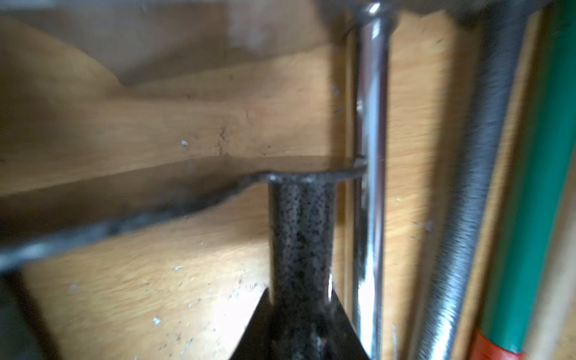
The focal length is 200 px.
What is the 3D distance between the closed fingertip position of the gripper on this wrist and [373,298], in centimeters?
4.5

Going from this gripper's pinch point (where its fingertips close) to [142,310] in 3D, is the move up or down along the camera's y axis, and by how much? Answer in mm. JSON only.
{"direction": "down", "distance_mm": 18}

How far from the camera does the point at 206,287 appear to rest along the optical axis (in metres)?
0.118

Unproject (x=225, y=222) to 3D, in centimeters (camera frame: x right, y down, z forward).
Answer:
(-3.9, 2.2, 11.6)

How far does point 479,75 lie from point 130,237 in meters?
0.205

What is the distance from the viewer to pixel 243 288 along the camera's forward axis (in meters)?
0.122

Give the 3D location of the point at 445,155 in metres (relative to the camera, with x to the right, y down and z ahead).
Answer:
(0.102, -0.016, 0.135)

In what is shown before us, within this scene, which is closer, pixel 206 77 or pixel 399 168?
pixel 206 77

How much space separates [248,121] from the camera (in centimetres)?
11.1

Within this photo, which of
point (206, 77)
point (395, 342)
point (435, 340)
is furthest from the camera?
point (395, 342)

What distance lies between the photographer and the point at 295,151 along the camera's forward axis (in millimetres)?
117

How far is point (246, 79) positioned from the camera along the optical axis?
109 millimetres

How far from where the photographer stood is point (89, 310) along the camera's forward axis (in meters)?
0.110

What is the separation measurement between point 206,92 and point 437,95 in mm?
140

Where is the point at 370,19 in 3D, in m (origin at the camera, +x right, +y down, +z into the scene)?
(0.035, -0.069, 0.092)

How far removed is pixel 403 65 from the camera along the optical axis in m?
0.122

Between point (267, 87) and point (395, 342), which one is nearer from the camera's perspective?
point (267, 87)

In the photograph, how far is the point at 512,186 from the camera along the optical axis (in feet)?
0.478

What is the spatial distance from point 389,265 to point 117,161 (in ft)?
0.565

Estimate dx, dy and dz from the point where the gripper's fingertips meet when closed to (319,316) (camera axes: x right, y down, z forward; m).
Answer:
(0.008, -0.010, -0.031)

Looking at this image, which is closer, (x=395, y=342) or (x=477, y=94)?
(x=477, y=94)

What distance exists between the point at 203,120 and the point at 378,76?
0.292 ft

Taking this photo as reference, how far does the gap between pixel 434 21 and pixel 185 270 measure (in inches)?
7.97

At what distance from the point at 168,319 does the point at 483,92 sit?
0.211 meters

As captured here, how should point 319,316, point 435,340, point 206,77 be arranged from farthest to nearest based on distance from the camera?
point 435,340 → point 206,77 → point 319,316

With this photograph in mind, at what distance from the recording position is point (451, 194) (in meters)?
0.118

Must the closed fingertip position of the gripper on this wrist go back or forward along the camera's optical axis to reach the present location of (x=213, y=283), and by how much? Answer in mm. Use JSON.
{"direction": "forward", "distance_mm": 24}
